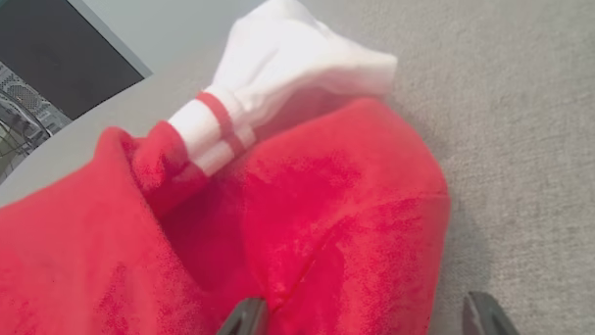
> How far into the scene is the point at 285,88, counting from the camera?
149 mm
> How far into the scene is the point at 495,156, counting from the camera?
145 mm
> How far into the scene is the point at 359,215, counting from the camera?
116 mm
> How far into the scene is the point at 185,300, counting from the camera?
121 mm
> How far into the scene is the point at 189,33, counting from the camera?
857 mm
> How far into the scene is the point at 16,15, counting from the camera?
1616 mm
